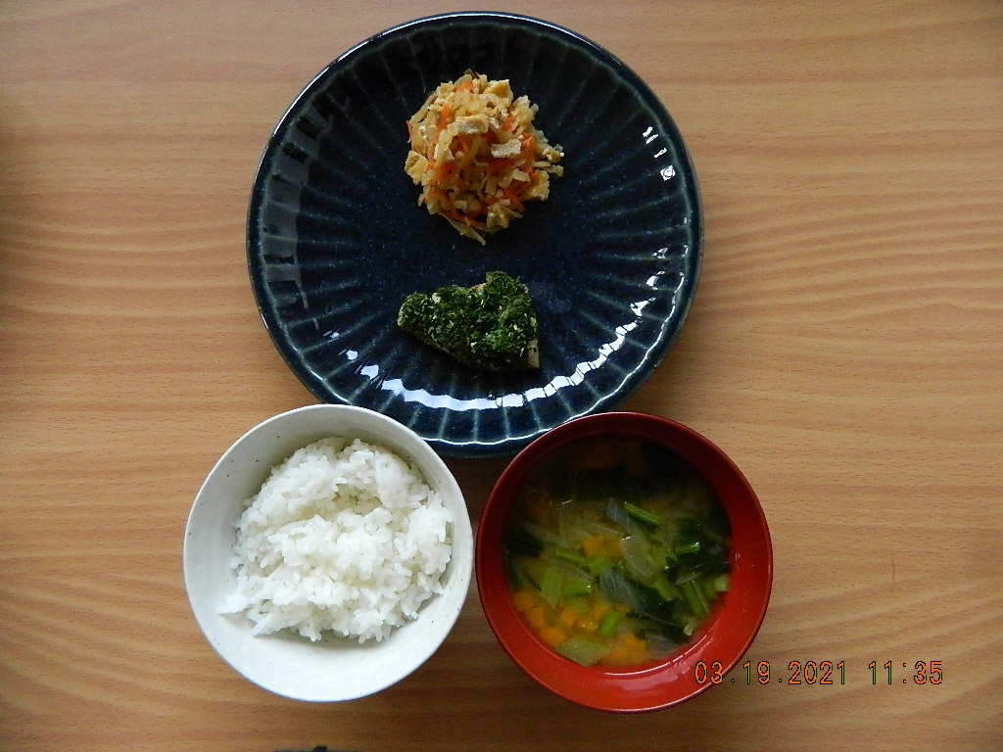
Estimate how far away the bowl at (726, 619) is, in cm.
32.2
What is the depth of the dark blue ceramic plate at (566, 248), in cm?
36.0
